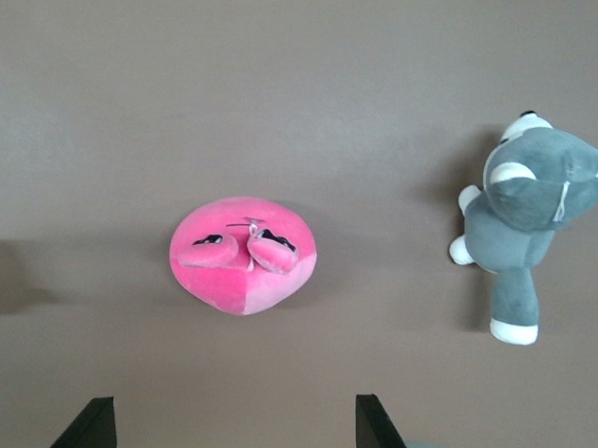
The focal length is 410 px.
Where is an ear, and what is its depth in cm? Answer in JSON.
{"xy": [211, 252], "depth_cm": 40.9}
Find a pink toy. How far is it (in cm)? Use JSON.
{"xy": [242, 252], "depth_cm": 45.2}
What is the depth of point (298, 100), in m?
0.567
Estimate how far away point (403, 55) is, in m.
0.549
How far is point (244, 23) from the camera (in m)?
0.553
